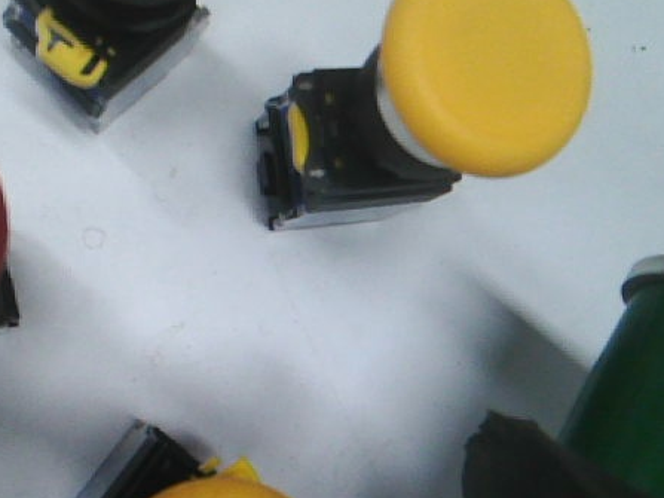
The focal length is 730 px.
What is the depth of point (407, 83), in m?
0.12
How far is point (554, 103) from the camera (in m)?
0.12
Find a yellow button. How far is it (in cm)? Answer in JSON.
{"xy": [485, 58], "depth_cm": 11.9}
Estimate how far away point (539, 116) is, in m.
0.12
